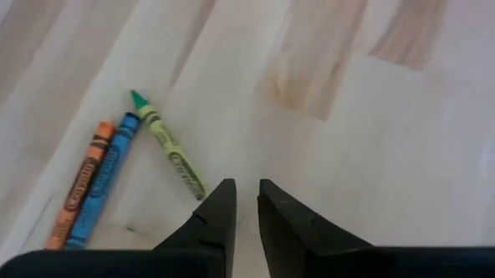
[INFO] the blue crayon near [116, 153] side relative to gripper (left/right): left
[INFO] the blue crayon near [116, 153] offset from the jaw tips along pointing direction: 4 cm
